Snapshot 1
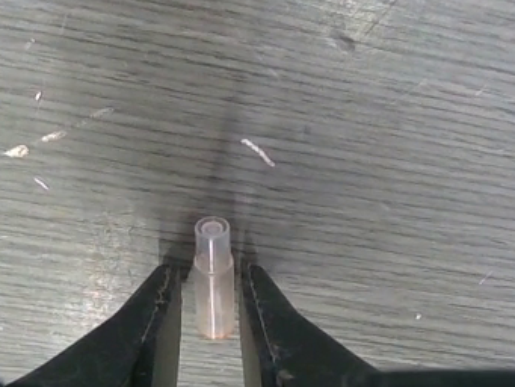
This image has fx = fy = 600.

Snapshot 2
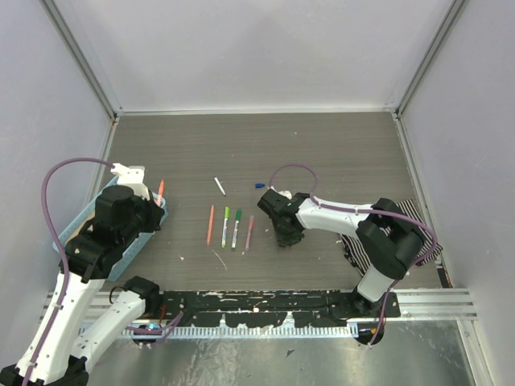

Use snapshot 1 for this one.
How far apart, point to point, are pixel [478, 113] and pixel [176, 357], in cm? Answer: Approximately 8.2 centimeters.
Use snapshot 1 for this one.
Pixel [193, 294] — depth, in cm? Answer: Approximately 15.2 centimeters.
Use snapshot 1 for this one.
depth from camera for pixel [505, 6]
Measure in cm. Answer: Approximately 11.5 centimeters.
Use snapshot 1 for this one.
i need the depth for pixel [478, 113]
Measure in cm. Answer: Approximately 12.9 centimeters.
